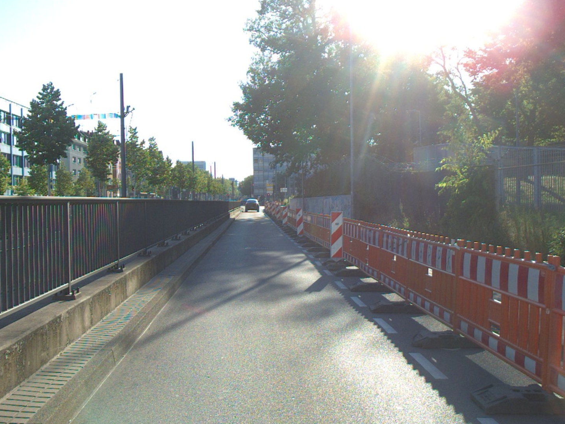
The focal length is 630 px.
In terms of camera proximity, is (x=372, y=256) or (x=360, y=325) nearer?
(x=360, y=325)

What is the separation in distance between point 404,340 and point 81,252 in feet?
12.3

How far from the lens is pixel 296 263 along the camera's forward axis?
52.8 ft

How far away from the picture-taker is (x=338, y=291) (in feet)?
36.8

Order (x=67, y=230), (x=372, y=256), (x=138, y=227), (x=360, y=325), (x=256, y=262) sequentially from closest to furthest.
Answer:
(x=67, y=230), (x=360, y=325), (x=138, y=227), (x=372, y=256), (x=256, y=262)

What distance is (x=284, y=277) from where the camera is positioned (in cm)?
1314

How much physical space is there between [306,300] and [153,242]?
12.3 feet

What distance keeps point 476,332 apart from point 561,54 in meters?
32.0

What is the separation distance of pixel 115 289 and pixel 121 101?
37367mm

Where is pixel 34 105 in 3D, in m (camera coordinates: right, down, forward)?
(-10.53, -4.32, 26.48)

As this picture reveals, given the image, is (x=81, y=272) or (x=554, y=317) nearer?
(x=554, y=317)

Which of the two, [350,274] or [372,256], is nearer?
[372,256]

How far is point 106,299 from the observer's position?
7.39m

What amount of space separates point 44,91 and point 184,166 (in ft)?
165

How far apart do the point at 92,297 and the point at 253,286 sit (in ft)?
16.7

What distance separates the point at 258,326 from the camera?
798 centimetres

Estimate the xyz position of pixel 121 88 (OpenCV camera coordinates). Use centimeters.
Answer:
(-1117, -810, 4321)

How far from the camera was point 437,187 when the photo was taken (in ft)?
59.6

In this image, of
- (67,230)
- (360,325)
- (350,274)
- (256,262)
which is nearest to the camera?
(67,230)

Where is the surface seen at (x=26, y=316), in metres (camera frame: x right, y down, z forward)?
(-2.29, 0.89, 5.59)

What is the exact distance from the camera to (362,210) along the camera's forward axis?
97.9 feet

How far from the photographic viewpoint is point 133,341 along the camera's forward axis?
672 centimetres

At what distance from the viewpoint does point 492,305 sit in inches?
247
